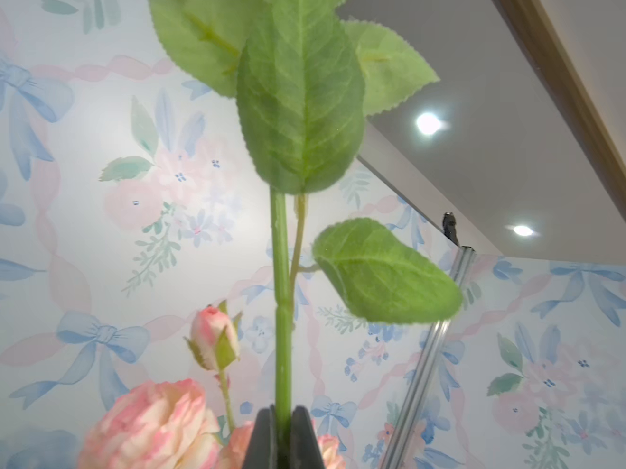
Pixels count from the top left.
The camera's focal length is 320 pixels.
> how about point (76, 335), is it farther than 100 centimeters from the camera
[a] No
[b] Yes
[a]
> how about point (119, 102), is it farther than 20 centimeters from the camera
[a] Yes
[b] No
[a]
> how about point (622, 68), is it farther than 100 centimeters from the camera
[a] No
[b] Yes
[b]
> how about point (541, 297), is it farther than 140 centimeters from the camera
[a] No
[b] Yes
[a]
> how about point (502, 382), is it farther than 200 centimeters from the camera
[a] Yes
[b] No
[b]
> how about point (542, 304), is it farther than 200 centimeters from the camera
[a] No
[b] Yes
[a]
